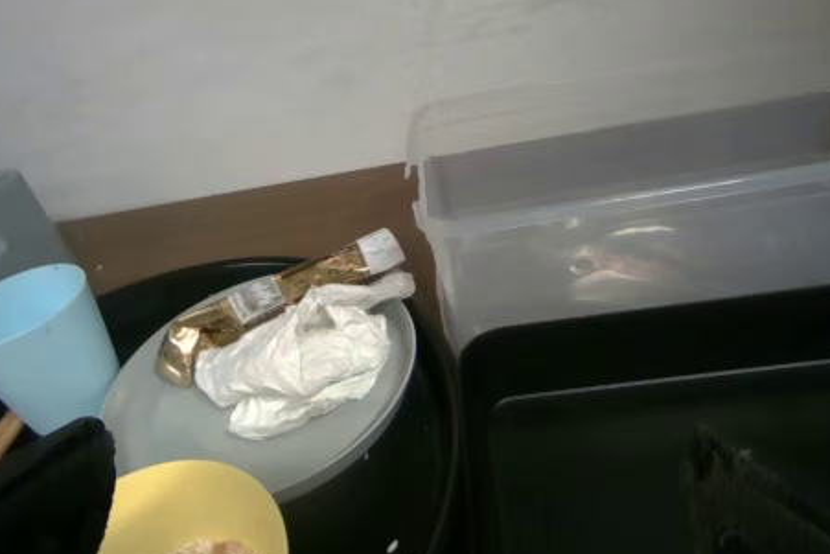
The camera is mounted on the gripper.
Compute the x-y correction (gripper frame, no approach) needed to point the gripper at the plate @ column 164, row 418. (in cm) Left by 13.7 cm / down by 17.6 cm
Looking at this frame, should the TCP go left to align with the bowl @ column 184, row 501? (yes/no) Yes
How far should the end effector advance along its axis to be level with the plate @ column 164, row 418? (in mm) 202 mm
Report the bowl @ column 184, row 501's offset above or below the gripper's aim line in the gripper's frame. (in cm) Down by 13.2 cm
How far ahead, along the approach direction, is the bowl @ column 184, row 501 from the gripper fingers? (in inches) 4.1 in
